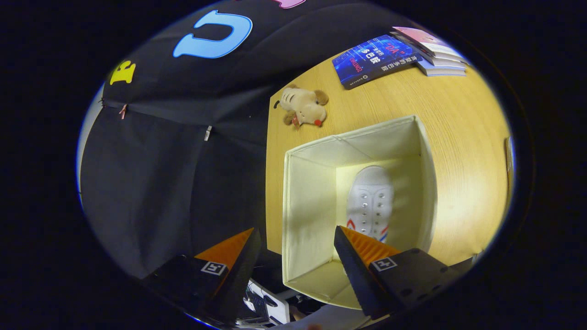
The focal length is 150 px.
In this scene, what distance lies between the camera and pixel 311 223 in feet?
0.819

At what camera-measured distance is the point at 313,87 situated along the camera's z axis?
1.530 feet

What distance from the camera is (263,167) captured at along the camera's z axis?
1.002 metres

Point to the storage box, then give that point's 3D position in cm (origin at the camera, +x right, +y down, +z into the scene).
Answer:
(307,206), at (1.8, 6.8, 24.6)

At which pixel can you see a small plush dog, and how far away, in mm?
(303, 106), 396 mm

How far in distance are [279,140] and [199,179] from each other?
553 mm

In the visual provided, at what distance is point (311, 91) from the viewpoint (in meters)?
0.407

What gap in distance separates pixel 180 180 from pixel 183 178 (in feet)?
0.066

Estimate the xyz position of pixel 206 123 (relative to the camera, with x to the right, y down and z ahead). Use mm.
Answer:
(-611, -370, 832)

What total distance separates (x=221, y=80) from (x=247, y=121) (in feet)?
1.287

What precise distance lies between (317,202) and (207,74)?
2.629 feet

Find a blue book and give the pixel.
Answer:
(374, 59)

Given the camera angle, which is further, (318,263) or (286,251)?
(318,263)

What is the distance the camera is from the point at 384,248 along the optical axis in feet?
0.282

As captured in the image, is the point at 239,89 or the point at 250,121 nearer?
the point at 239,89

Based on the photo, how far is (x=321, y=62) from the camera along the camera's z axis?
450 millimetres

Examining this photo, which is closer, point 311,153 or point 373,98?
point 311,153

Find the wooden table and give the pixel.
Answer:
(462, 151)

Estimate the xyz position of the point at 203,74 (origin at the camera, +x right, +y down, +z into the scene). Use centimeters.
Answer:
(-46.0, -54.4, 47.3)

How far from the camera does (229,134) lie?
0.911m

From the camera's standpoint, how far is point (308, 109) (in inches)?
15.31
